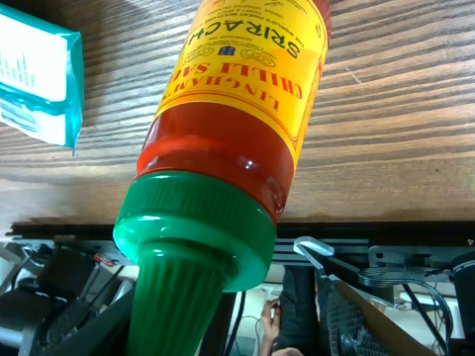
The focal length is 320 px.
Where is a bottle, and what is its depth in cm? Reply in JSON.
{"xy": [205, 201], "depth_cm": 7.5}
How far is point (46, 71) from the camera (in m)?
0.195
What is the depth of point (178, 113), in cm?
8.8
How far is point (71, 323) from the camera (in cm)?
39.1
